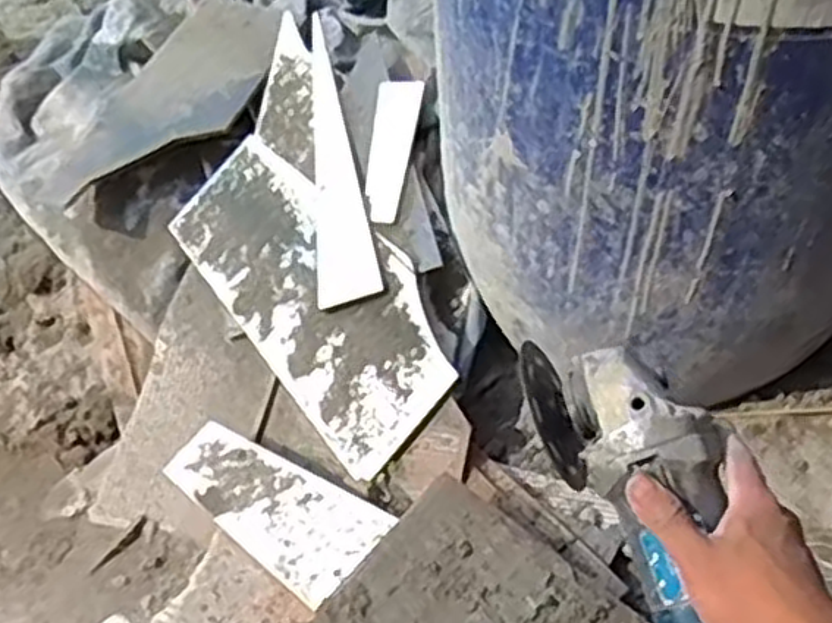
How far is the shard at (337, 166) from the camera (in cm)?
108.9
